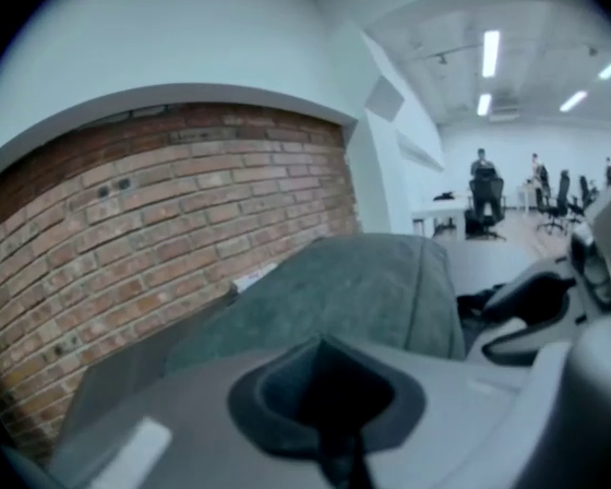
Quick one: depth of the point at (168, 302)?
It's 0.402 metres away.
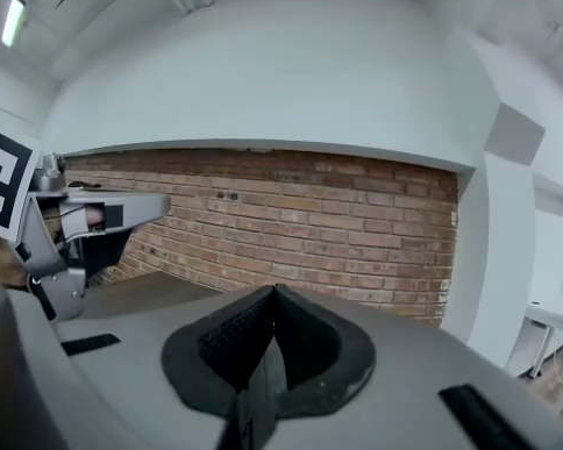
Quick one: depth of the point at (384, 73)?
It's 0.540 metres away.
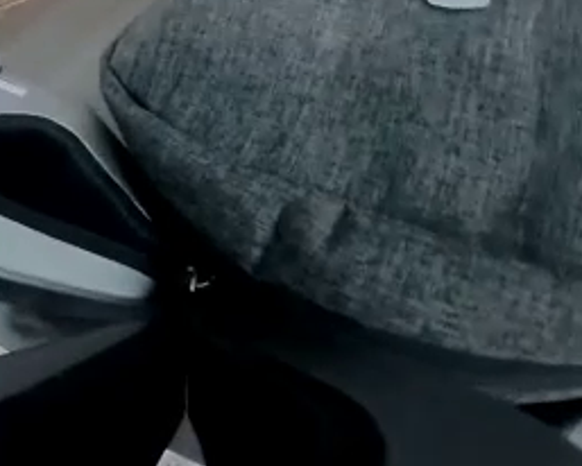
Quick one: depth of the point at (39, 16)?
It's 0.396 metres away.
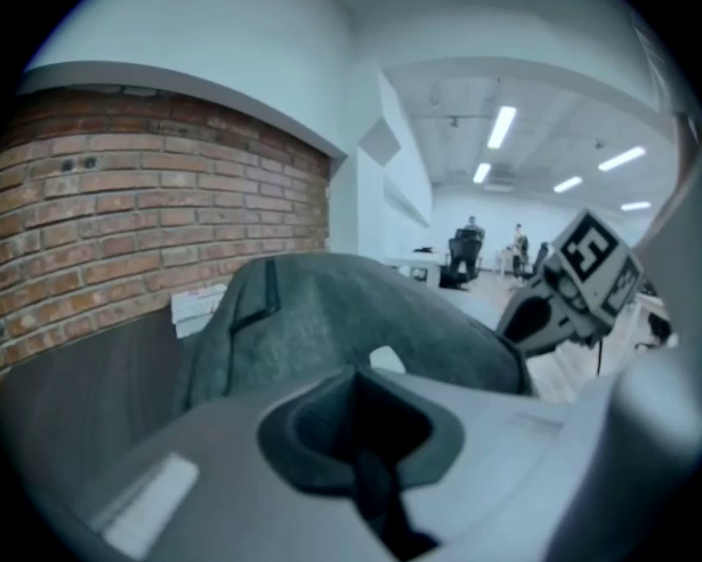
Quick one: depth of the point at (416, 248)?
It's 3.244 metres away.
